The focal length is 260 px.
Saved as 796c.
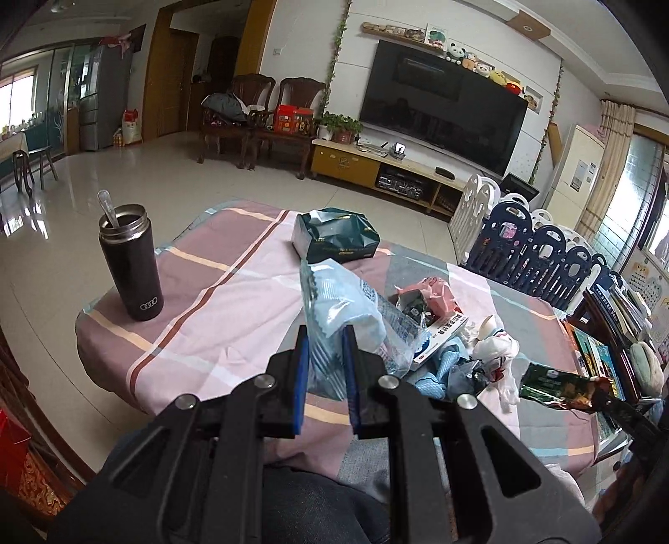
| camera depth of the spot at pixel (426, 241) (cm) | 185.5 |
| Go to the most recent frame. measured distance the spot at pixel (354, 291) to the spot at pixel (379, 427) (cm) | 8.2 |
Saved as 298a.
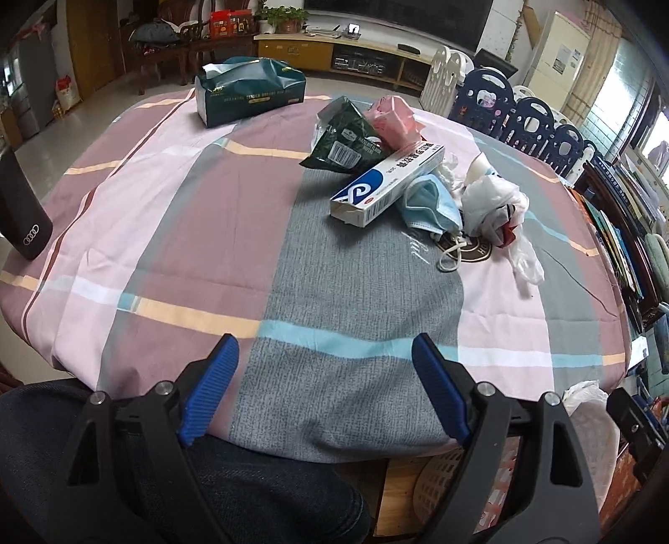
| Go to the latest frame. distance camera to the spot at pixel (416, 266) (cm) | 21.1 |
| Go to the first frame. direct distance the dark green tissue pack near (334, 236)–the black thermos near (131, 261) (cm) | 34.5 |
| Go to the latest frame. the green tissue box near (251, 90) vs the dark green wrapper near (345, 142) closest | dark green wrapper |
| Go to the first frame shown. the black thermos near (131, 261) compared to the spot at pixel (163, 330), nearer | black thermos near (131, 261) |
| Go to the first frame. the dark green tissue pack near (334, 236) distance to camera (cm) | 47.8 |
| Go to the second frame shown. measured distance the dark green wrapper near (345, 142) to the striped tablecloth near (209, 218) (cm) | 13.9 |
